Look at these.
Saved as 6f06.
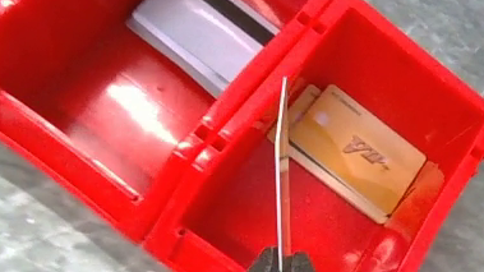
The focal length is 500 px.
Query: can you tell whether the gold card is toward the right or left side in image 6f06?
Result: Right
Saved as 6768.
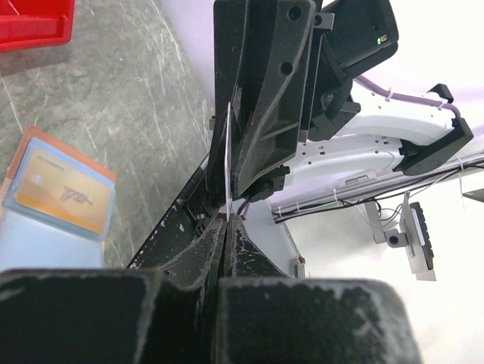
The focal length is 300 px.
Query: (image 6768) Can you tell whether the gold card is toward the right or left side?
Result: Left
